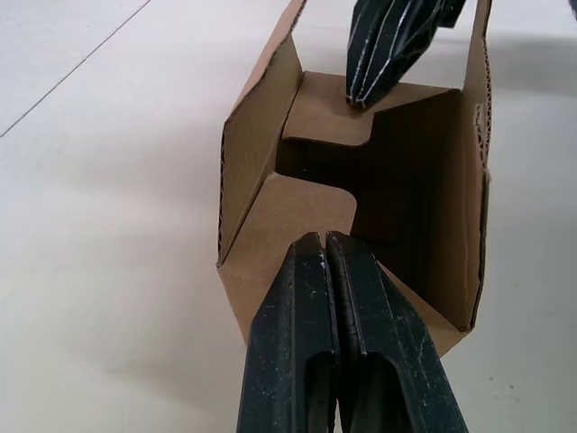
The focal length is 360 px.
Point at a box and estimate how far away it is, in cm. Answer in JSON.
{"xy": [281, 149], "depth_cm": 13.9}
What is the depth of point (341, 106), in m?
0.139
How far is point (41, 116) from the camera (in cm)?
24.0
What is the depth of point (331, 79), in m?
0.145
